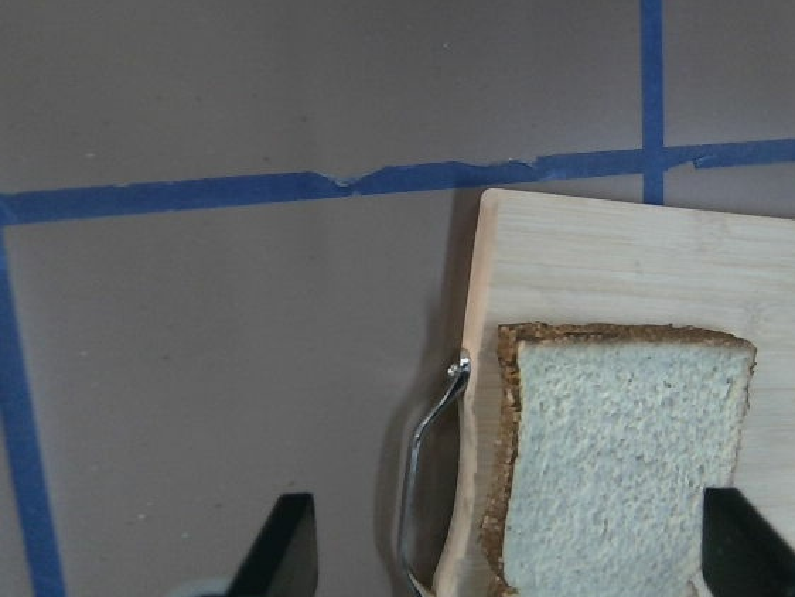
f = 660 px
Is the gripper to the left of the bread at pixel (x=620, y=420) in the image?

Yep.

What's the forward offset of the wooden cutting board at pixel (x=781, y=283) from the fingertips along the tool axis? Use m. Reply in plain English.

The approach-axis offset between the TCP and the wooden cutting board at pixel (x=781, y=283) is 0.120 metres.

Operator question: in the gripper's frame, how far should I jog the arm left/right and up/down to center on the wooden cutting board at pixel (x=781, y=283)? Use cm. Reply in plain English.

The alignment correction needed for the wooden cutting board at pixel (x=781, y=283) in gripper coordinates is 12.4 centimetres right and 3.9 centimetres up.

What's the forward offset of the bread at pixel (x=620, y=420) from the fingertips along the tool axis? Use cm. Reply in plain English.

The remaining forward travel before the fingers are even with the bread at pixel (x=620, y=420) is 8.7 centimetres.

